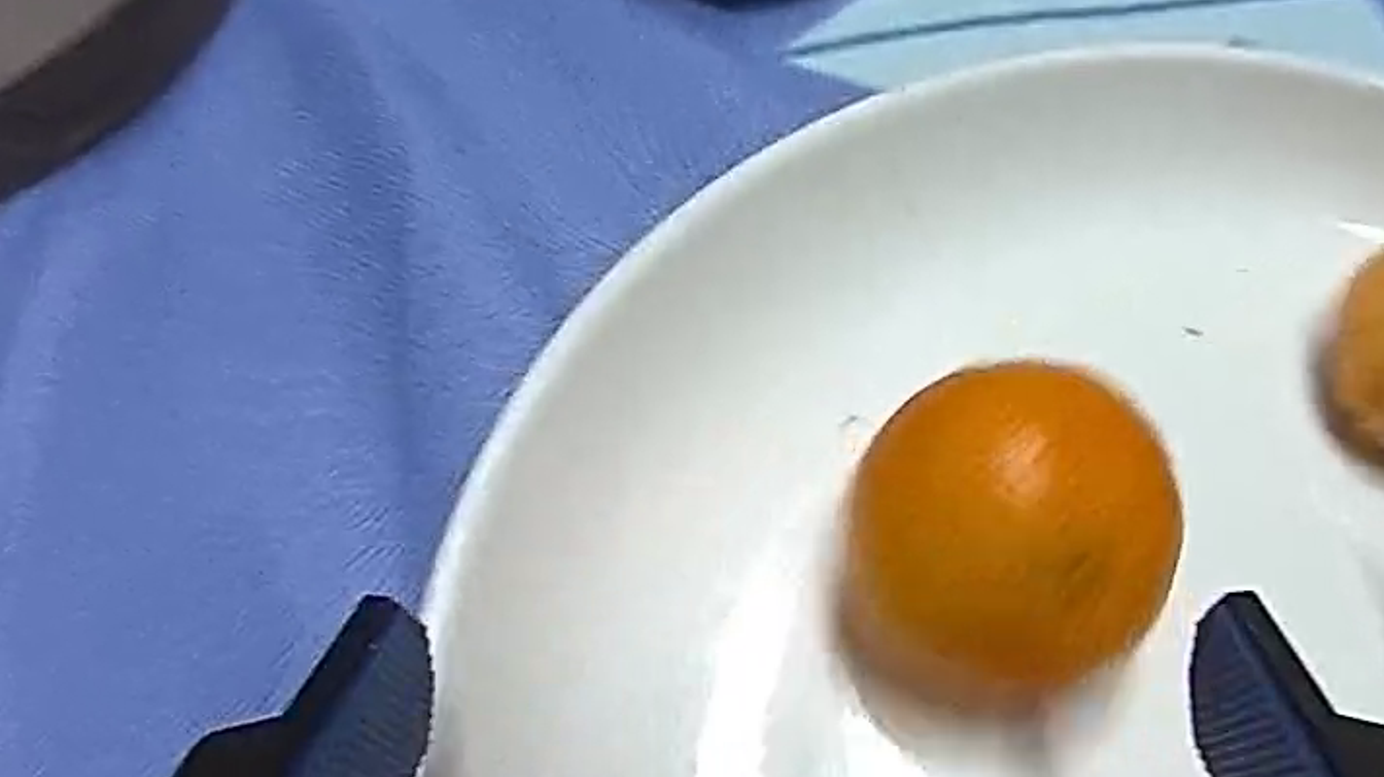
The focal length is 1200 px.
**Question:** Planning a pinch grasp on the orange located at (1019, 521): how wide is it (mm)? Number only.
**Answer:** 45

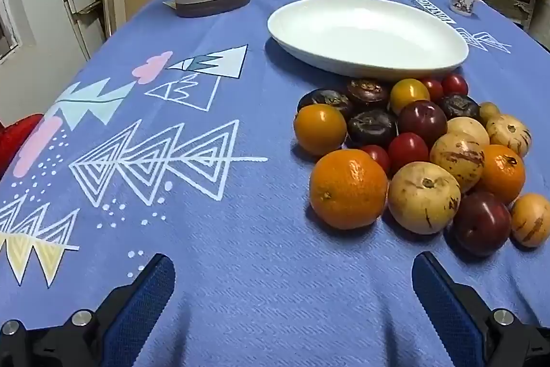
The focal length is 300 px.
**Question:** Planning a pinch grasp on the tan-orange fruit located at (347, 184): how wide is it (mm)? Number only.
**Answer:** 44

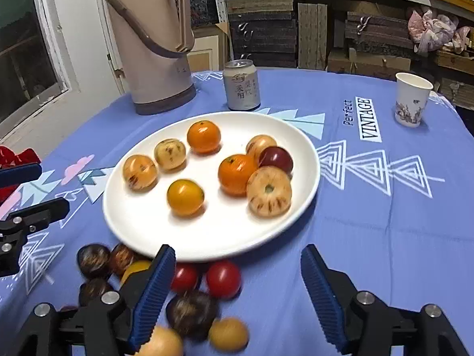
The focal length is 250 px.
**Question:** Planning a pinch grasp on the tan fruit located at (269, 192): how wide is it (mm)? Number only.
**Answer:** 43

